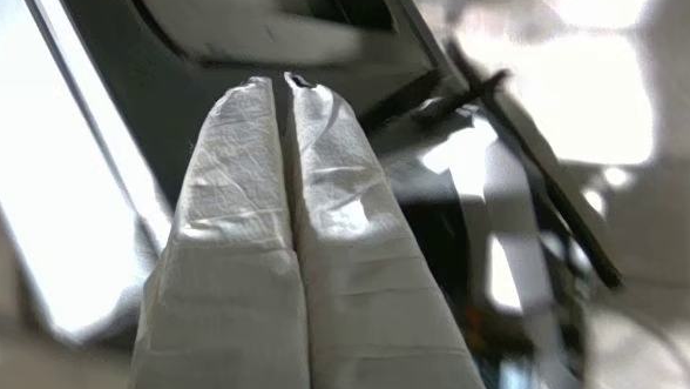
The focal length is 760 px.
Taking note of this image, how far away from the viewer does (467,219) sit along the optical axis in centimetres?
102.6

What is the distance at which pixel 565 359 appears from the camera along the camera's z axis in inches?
40.29

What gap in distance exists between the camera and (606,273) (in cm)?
112.7

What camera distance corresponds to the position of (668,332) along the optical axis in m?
1.213

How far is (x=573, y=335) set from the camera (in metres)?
1.049
